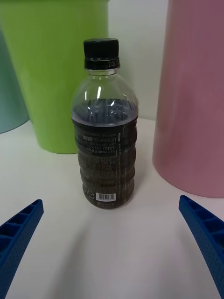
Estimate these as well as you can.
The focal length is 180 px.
What distance is the bottle at x=104, y=126 from the camera at? Answer: Approximately 16.0 cm.
I need the width of the bottle at x=104, y=126. Answer: My estimate is 6.0 cm.
